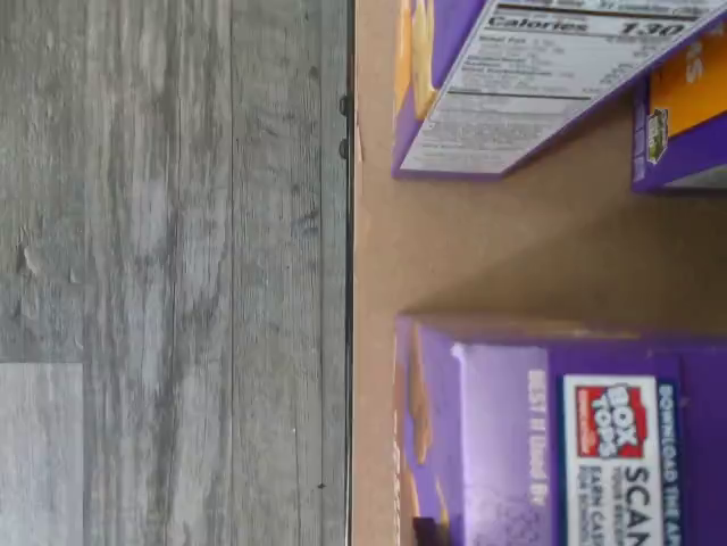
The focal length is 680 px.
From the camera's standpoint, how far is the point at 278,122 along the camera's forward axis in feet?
1.198

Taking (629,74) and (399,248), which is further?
(399,248)

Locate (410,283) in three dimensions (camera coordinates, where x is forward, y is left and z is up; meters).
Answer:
(0.299, -0.016, 0.001)

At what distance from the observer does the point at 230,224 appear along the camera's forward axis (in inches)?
14.31

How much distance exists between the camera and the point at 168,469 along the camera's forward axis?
1.180 feet

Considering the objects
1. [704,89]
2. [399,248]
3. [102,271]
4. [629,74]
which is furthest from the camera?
[102,271]

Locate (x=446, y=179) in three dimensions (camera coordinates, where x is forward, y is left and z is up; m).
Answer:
(0.296, -0.032, 0.046)

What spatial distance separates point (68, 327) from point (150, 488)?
0.094 meters

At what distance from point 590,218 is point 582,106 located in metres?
0.127

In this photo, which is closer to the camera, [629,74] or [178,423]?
[629,74]

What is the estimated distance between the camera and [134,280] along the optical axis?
360 millimetres

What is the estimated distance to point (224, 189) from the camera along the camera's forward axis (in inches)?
14.31

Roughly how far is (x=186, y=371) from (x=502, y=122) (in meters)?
0.231

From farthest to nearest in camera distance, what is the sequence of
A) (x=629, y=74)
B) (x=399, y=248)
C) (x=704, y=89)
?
(x=399, y=248) → (x=704, y=89) → (x=629, y=74)

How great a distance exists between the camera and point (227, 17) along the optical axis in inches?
14.33

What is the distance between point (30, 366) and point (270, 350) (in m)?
0.123

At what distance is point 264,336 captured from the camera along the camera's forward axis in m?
0.364

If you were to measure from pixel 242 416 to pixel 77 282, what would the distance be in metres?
0.110

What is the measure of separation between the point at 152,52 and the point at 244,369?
0.566ft

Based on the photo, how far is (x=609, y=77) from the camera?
0.157 meters

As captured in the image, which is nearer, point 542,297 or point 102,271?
point 542,297

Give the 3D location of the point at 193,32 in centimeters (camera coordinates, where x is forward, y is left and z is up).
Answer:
(36.3, 9.5, 13.3)

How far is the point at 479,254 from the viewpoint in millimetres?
300
